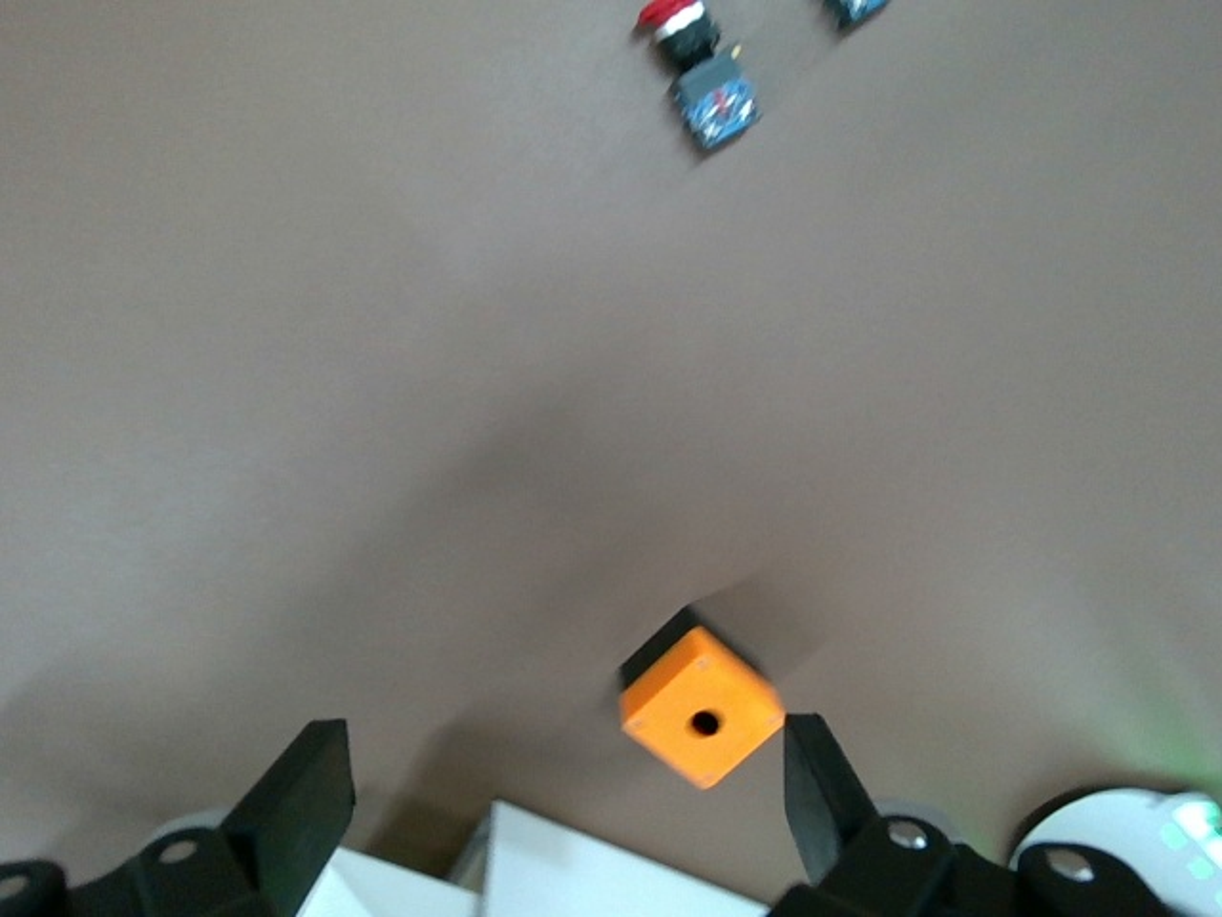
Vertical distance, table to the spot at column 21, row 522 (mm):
0
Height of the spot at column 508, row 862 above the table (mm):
60
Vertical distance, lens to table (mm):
451
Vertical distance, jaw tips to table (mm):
314
